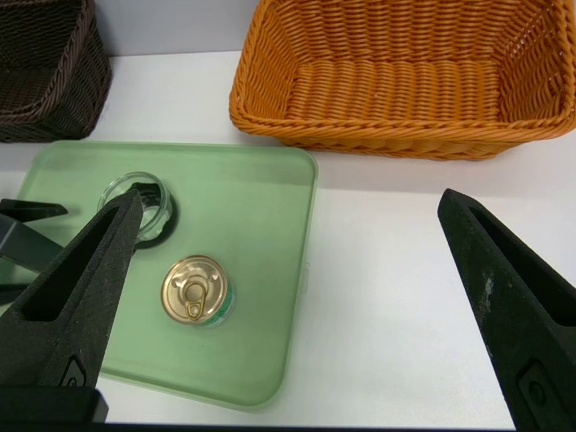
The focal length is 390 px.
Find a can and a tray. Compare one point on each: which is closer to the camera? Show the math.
Can: at (197, 290), depth ≈ 36.2 cm
Tray: at (240, 187), depth ≈ 44.1 cm
Comparison: 36.2 < 44.1
Answer: can
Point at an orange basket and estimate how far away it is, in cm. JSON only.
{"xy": [422, 79], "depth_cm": 44.0}
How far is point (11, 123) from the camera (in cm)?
43.6
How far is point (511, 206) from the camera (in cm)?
36.7
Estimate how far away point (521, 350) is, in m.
0.08
